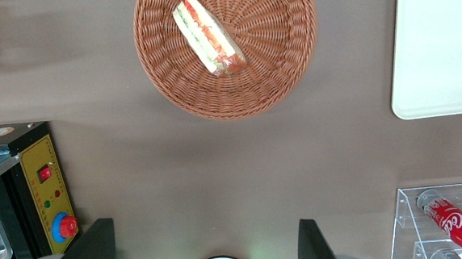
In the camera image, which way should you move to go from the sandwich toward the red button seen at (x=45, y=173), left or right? left
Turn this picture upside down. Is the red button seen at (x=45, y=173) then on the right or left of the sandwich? right
